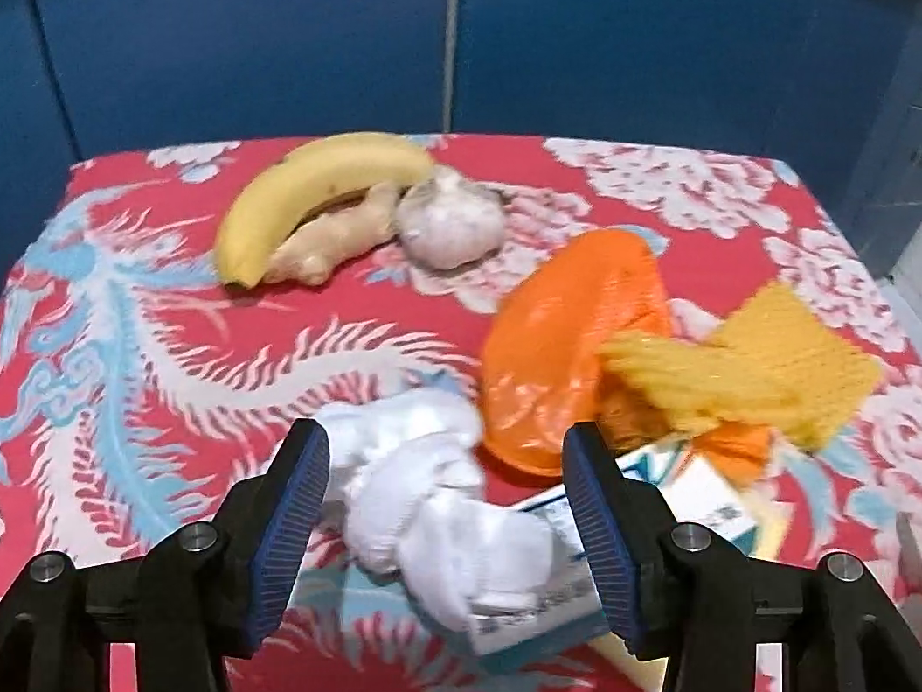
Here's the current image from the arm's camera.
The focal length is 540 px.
### From the banana at x=333, y=169, in which camera directions and by how much does the garlic-like bulb at x=450, y=220 lie? Left/right, up/down, forward/back please. (Unit: centimetres) No need to be exact. Positive means right and down and forward.
[+7, +3, -3]

### In the picture, would the banana be moved right or left to get to the orange cloth at x=600, y=288?
right

### Is the garlic-like bulb under 7 cm across? (yes/no)
Yes.

